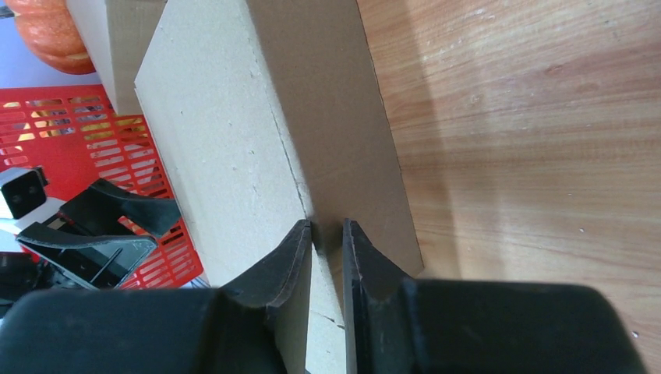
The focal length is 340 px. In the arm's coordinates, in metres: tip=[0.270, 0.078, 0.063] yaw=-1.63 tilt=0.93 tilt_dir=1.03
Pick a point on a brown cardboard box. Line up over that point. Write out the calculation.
Brown cardboard box: at (115, 22)
Going straight down, the gripper lands at: (397, 185)
Error right in the picture ≈ -0.313 m
Error up in the picture ≈ 0.077 m
Picture right, in the arm's axes = (cos(yaw), sin(yaw)) = (cos(-1.63), sin(-1.63)) = (-0.059, -0.998)
Picture up, in the arm's axes = (-sin(yaw), cos(yaw)) = (0.998, -0.059)
Move = error right · picture right + error up · picture up = -0.313 · (-0.059, -0.998) + 0.077 · (0.998, -0.059) = (0.095, 0.308) m
Goal = tip + move = (0.270, 0.078) + (0.095, 0.308) = (0.365, 0.386) m
Distance to move = √(0.095² + 0.308²) = 0.322 m
Lined up before moving (within 0.02 m)? 0.322 ≥ 0.02, so no
